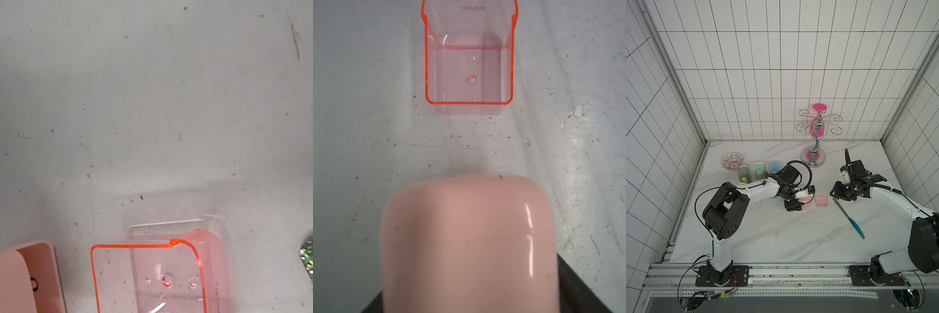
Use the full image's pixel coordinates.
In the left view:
### Which is at a greater distance from the camera, the surface at (x=186, y=62) or the surface at (x=72, y=32)?
surface at (x=72, y=32)

### Which one's nearer, the surface at (x=40, y=173) or the surface at (x=156, y=90)?
surface at (x=156, y=90)

### From this vantage point, how far off is the surface at (x=137, y=1)? (in inches) Digits only.
7.6

### Give me the range from the camera to the surface at (x=220, y=28). (in inches) Digits only.
6.8

### Would you say the surface at (x=150, y=34) lies more than 5 inches from where the camera is? Write 1 for yes and 0 for no.
1

### Between the surface at (x=186, y=62) and the surface at (x=40, y=173), what's the distance? (in inches) Digits only.
4.4

